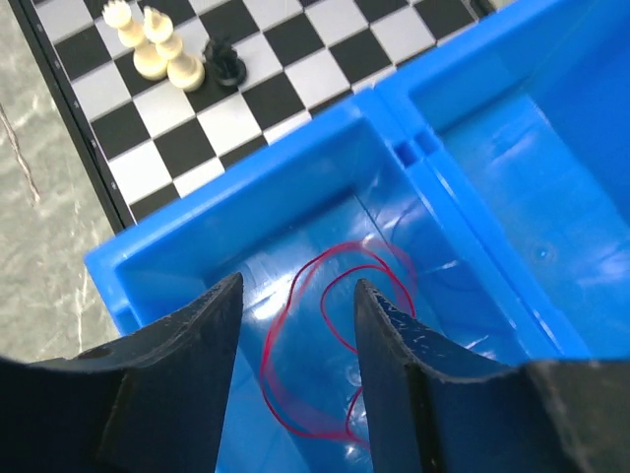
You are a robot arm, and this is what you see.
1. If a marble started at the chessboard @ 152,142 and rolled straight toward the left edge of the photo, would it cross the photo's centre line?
no
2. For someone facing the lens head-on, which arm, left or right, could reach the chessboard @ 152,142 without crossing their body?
right
